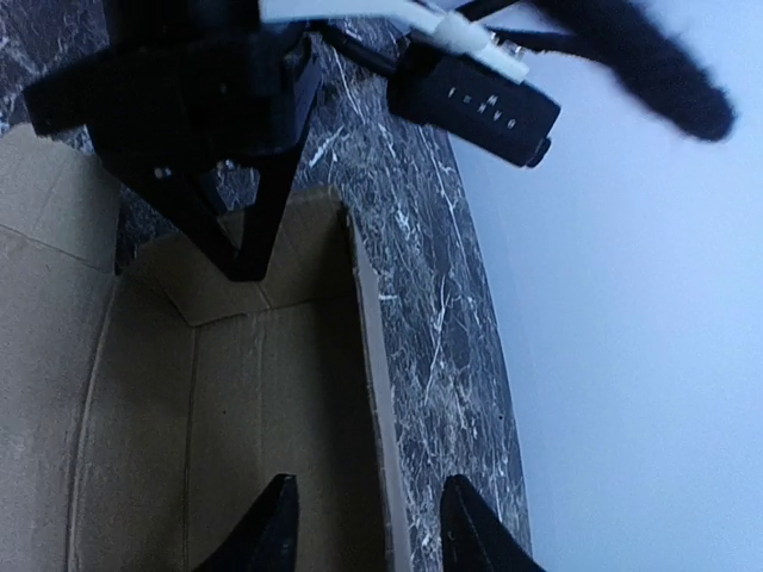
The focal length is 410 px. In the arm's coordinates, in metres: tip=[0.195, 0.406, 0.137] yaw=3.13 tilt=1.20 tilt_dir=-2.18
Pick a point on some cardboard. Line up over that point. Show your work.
Cardboard: pixel (168, 386)
Spot straight below the gripper: (183, 472)
Error right in the picture ≈ -0.006 m
Error up in the picture ≈ 0.036 m
Picture right, in the arm's axes = (cos(yaw), sin(yaw)) = (cos(3.13), sin(3.13)) = (-1.000, 0.012)
Picture up, in the arm's axes = (-sin(yaw), cos(yaw)) = (-0.012, -1.000)
Move = error right × picture right + error up × picture up = -0.006 × (-1.000, 0.012) + 0.036 × (-0.012, -1.000) = (0.006, -0.036) m
Goal = tip + move = (0.195, 0.406) + (0.006, -0.036) = (0.201, 0.370) m
Distance to move = √(0.006² + (-0.036)²) = 0.036 m
Already lined up (within 0.02 m)? 0.036 ≥ 0.02, so no
